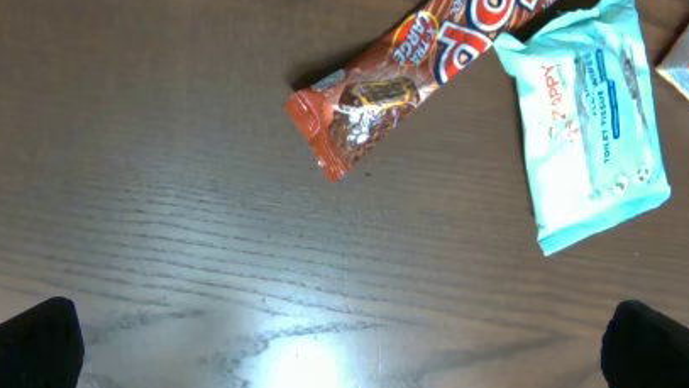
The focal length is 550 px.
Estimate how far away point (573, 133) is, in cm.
28.7
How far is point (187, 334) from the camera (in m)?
0.315
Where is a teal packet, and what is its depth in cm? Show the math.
Location: (578, 68)
Opposite edges: (563, 16), (610, 226)
Apparent size = √((610 − 563)² + (226 − 16)²) = 215 px
Physical size ≈ 11.9 cm
Distance from the camera = focal length × physical size / apparent size = 550 × 11.9 / 215 = 30.4 cm
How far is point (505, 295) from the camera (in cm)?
33.1
